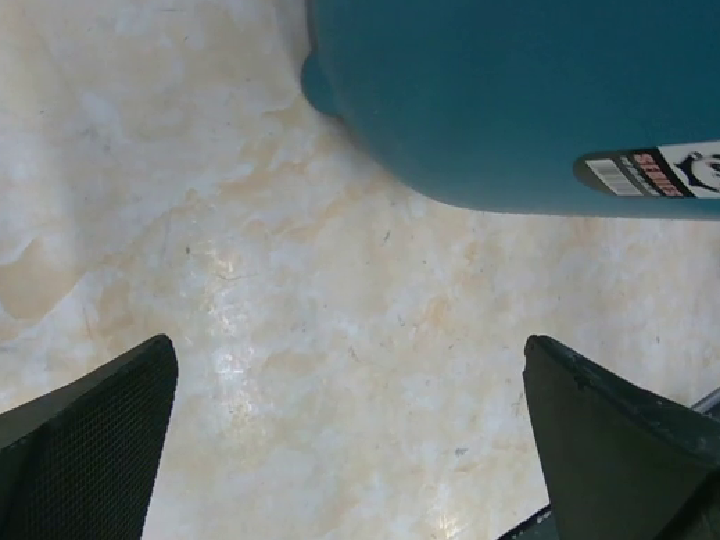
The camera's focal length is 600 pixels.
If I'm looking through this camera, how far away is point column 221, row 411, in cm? Approximately 29.6 centimeters.
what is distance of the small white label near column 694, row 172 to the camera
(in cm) Estimated at 18.9 centimeters.
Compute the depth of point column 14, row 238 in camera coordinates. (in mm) It's 238 millimeters away.
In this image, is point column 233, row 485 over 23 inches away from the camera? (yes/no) No
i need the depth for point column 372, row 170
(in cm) I'd say 34.6 centimeters.
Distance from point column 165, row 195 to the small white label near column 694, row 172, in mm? About 213 millimeters.
